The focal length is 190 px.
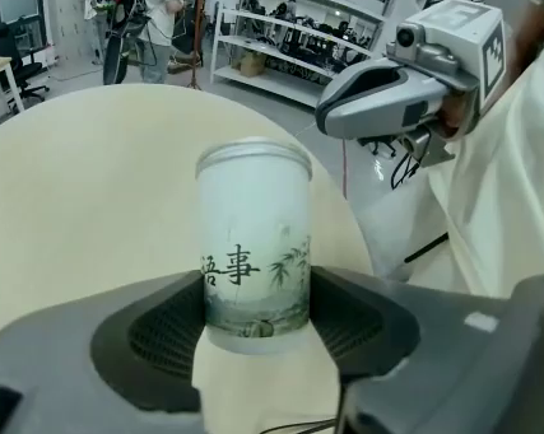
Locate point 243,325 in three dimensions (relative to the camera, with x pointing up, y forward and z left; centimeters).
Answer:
(-4.9, 8.3, 1.2)

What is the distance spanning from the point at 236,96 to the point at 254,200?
2540mm

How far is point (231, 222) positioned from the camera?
0.254 ft

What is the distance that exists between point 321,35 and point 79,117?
2.31 m

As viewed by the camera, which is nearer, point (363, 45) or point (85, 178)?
point (85, 178)

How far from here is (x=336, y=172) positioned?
171.6cm

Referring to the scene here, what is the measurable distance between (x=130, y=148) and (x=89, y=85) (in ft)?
9.27

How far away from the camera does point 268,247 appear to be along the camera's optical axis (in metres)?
0.08

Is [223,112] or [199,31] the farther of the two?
[199,31]

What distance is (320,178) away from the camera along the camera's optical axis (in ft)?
1.28

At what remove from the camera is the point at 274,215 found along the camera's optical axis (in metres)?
0.08

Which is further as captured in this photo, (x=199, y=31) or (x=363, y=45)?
(x=363, y=45)

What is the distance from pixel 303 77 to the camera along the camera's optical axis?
235.7 cm

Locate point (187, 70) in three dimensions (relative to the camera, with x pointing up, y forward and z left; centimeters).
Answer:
(226.3, 227.4, 130.2)

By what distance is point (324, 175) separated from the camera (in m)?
0.40

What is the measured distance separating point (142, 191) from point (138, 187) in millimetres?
11

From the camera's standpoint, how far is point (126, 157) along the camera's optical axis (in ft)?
0.91

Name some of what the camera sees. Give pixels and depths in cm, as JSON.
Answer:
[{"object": "cup", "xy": [252, 239], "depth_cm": 7.6}]
